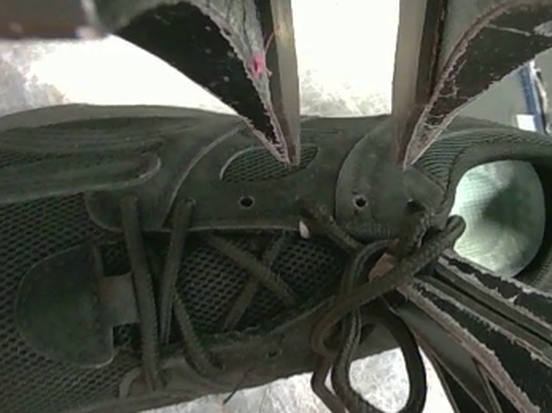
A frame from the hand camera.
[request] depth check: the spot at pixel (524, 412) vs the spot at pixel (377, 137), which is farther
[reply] spot at pixel (377, 137)
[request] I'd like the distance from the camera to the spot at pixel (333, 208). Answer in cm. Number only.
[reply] 16.6
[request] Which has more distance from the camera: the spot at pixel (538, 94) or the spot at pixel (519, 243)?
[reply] spot at pixel (538, 94)
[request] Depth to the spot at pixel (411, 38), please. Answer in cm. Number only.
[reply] 10.4
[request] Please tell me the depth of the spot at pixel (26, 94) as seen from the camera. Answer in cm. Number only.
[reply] 22.6
